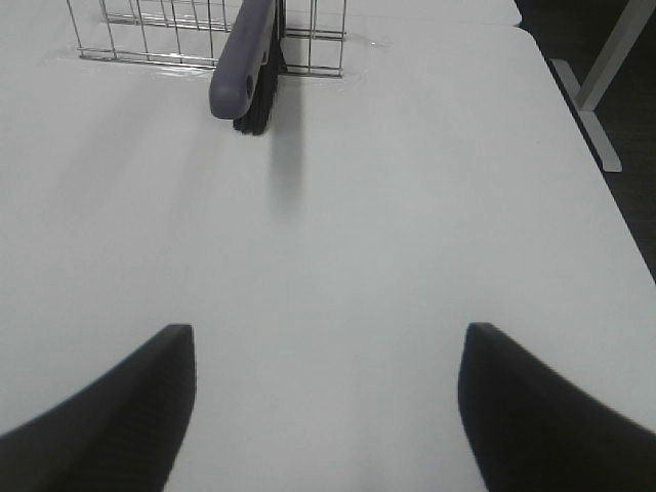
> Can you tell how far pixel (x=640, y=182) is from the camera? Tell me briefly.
From the viewpoint of this photo, pixel (x=640, y=182) is 157.8 cm away.
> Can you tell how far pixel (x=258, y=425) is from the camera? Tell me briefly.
From the viewpoint of this photo, pixel (x=258, y=425) is 33.8 cm away.
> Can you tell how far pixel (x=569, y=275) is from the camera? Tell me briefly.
From the viewpoint of this photo, pixel (x=569, y=275) is 43.9 cm away.
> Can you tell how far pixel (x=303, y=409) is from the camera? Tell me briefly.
From the viewpoint of this photo, pixel (x=303, y=409) is 34.7 cm away.
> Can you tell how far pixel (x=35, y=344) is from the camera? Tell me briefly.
From the viewpoint of this photo, pixel (x=35, y=344) is 36.1 cm away.
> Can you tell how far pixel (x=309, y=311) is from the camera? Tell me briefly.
From the viewpoint of this photo, pixel (x=309, y=311) is 39.6 cm away.
